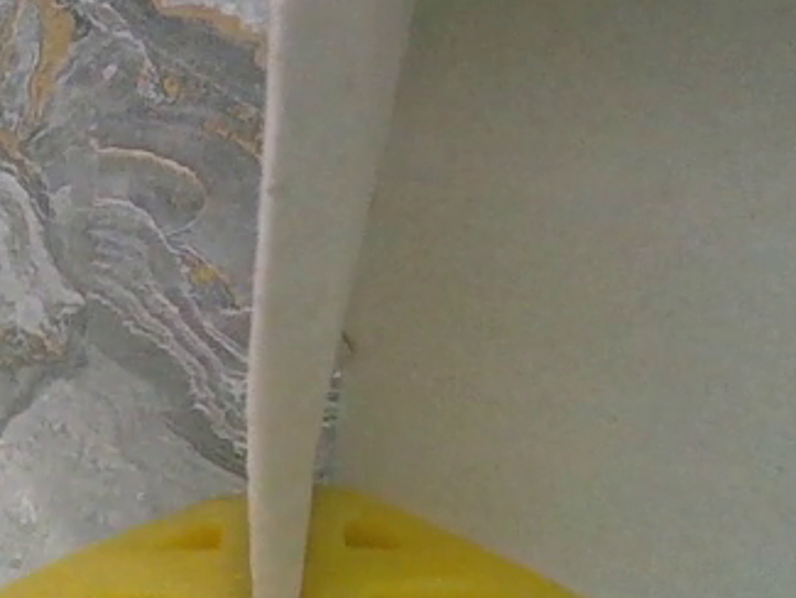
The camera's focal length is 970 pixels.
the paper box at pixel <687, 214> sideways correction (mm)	right: 51
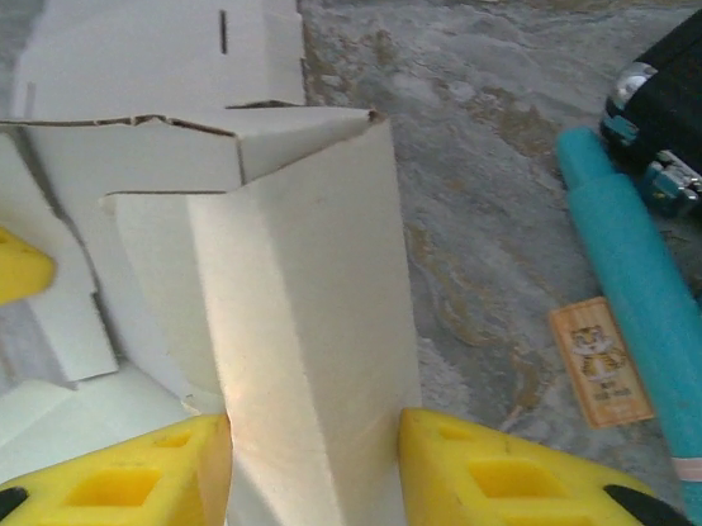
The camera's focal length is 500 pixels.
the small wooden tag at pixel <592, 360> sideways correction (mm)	right: 139
